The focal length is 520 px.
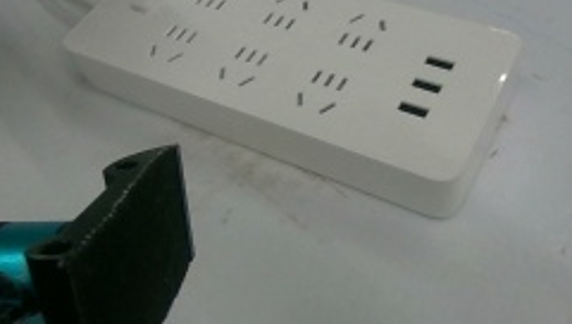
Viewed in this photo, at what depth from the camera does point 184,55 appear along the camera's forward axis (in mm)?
257

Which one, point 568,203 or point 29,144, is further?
point 29,144

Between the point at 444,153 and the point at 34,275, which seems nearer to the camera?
the point at 34,275

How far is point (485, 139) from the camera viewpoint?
210 millimetres

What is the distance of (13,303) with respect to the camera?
0.261 feet

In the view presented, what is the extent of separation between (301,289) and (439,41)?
0.407ft

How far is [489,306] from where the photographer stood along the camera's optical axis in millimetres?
186

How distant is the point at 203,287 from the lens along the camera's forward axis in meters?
0.22

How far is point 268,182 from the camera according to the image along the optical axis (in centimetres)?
24.1

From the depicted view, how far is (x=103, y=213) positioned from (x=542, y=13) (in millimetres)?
261

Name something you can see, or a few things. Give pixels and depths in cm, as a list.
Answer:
- white power strip [296, 72]: 23.6 cm

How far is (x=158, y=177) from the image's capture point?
10.0 cm

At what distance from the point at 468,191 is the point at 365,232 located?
4.6 centimetres

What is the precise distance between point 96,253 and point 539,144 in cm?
20.2

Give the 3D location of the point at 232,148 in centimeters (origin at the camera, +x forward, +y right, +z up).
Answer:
(25.7, -2.5, 0.6)

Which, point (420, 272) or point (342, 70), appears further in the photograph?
point (342, 70)

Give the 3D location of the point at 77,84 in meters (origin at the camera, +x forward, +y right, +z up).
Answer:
(0.307, -0.115, 0.042)

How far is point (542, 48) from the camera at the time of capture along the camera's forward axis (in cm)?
25.3
